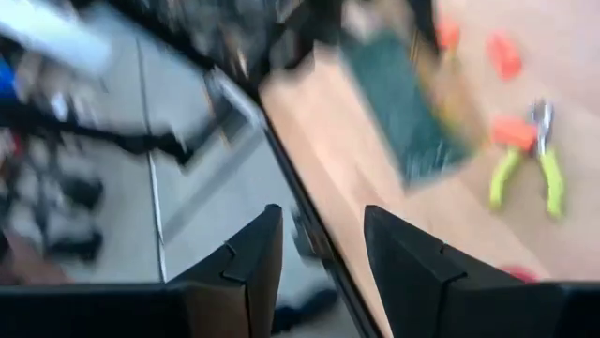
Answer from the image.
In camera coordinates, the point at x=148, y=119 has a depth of 3429 millimetres.
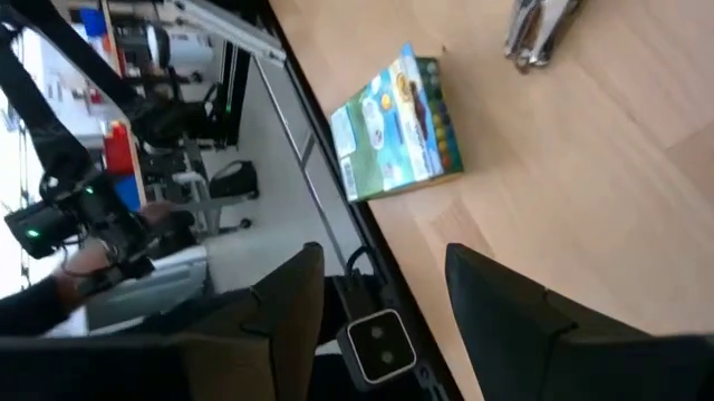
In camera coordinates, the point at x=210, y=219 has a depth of 3592 millimetres.
